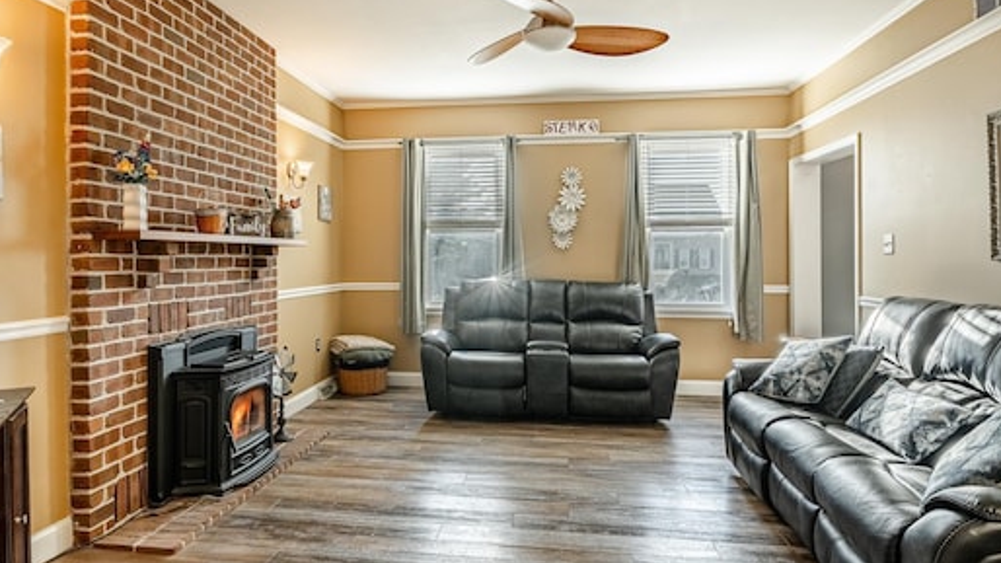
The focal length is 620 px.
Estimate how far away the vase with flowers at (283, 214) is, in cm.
422.7
